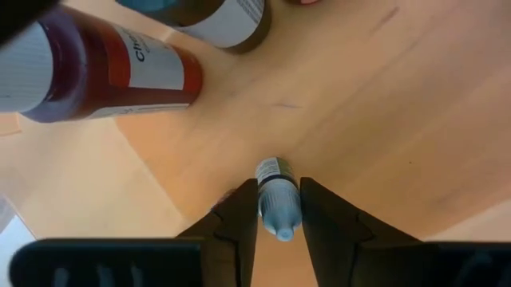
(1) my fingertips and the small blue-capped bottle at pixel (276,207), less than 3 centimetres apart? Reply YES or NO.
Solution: YES.
